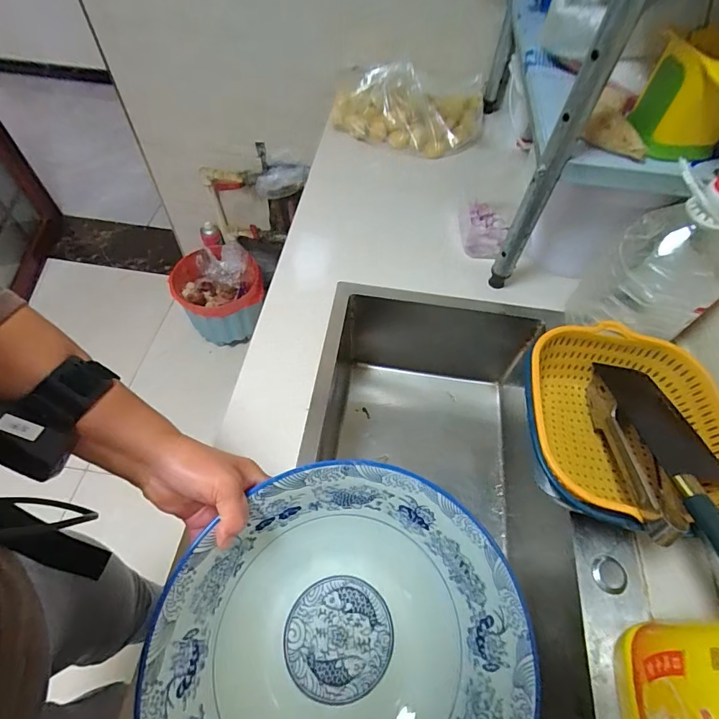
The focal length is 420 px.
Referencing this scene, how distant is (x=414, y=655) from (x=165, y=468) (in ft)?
0.940

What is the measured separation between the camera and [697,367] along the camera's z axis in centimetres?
51.8

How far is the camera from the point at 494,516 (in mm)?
669

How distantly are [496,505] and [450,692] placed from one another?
343 mm

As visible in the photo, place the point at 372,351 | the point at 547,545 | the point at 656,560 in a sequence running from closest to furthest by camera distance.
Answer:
the point at 656,560 < the point at 547,545 < the point at 372,351

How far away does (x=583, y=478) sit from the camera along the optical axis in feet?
1.689

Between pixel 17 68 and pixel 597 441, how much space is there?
9.393 feet

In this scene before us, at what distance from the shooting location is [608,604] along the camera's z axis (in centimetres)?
45.3

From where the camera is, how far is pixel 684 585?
1.497ft

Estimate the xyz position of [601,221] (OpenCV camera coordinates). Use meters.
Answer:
(0.369, -0.211, 0.641)

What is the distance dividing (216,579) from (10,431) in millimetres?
192

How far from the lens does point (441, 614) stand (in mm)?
399

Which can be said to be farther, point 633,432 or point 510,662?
point 633,432

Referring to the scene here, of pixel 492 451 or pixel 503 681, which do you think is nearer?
pixel 503 681

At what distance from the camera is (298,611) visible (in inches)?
15.58

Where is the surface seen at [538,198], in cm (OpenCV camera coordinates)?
(23.6, -21.2, 55.5)

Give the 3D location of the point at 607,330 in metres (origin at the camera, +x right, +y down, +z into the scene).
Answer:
(0.318, -0.037, 0.538)

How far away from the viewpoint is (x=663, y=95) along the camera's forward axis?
0.497 m

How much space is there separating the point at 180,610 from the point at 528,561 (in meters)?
0.515

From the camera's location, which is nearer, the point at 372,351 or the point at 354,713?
the point at 354,713

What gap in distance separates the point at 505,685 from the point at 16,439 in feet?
1.370

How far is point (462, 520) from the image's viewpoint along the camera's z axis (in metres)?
0.380

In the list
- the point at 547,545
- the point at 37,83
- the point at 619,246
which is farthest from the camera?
the point at 37,83
